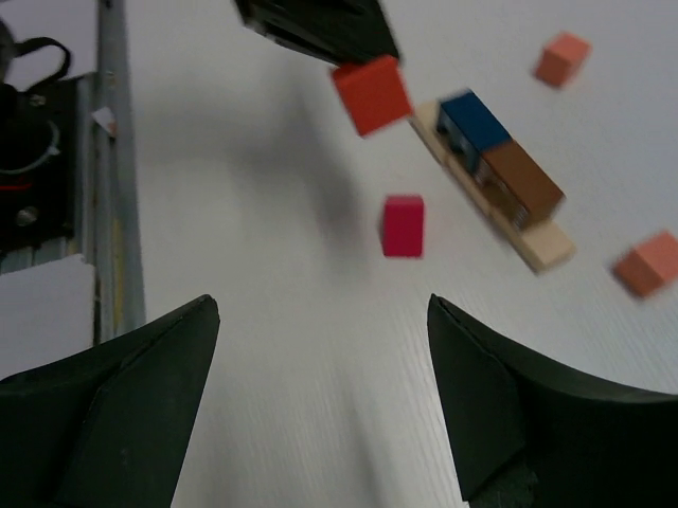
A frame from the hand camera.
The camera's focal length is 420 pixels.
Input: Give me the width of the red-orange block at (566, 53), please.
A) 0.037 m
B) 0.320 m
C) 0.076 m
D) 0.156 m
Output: A) 0.037 m
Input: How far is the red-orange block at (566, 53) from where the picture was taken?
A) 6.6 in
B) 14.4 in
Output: B) 14.4 in
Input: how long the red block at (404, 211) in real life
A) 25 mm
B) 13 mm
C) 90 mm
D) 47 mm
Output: D) 47 mm
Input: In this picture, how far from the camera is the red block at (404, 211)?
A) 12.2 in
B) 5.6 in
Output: A) 12.2 in
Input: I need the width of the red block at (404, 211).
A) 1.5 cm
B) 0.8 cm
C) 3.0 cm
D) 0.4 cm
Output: C) 3.0 cm
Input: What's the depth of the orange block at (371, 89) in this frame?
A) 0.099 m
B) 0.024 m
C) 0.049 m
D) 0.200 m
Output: D) 0.200 m
